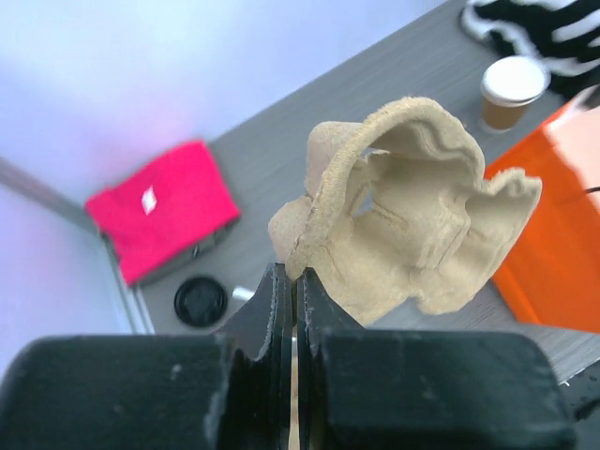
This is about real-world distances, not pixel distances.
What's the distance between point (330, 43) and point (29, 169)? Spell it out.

Twenty-four inches.

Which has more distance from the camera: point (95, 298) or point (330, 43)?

Point (330, 43).

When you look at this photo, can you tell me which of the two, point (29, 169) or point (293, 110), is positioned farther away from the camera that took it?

Point (293, 110).

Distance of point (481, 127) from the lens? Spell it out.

Twenty-seven inches.

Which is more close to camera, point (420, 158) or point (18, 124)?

Point (420, 158).

